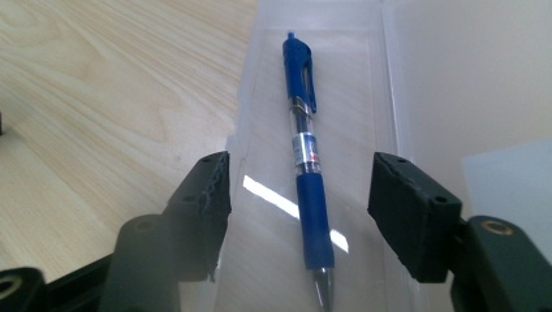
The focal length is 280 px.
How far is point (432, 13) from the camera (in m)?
0.182
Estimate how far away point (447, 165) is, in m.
0.132
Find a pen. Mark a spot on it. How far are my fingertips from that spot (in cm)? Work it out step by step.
Where the fingertips would meet: pixel (297, 177), depth: about 11.2 cm
Pen: pixel (317, 250), depth: about 11.2 cm
Forward = object depth - fingertip depth = 11.2 - 11.2 = 0.0 cm
Right of the fingertips: about 0.8 cm
Down from the fingertips: about 2.9 cm
Total distance = sqrt(forward^2 + right^2 + down^2) = sqrt(0.0^2 + 0.8^2 + 2.9^2) = 3.0 cm
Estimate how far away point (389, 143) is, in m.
0.140
